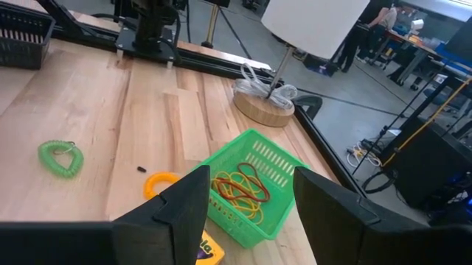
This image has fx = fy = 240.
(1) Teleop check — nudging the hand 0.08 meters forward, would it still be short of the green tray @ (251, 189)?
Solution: Yes.
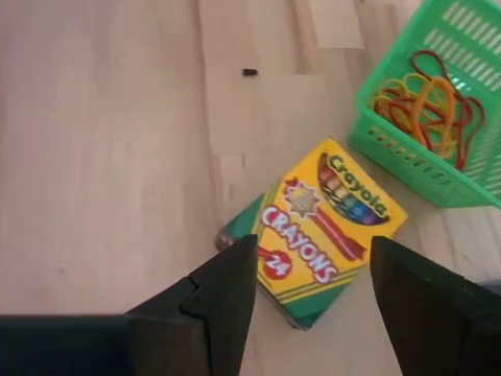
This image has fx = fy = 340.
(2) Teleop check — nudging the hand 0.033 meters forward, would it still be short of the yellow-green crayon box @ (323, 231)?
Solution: Yes.
